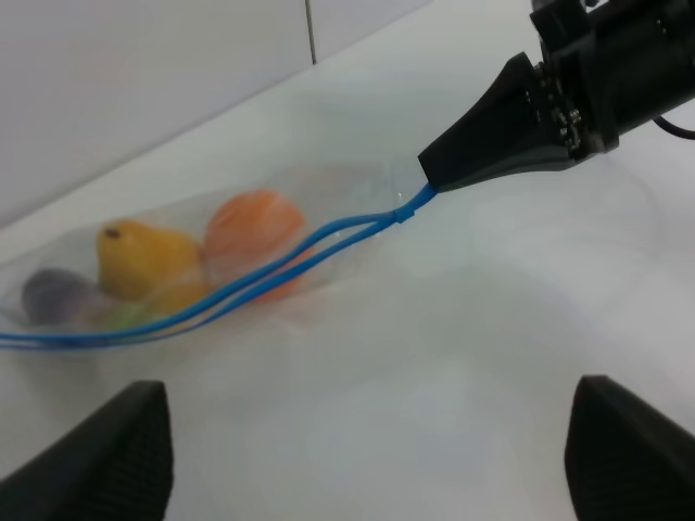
whats the distance to the bag at (x=327, y=207) from the gripper fingers
Use m.
=> 0.445 metres
What's the sideways correction so the jaws line up with the purple eggplant at (x=60, y=296) (m)?
=> left by 0.219 metres
In gripper-forward terms, how far away is the purple eggplant at (x=60, y=296) from the tips (m)?
=> 0.344 metres
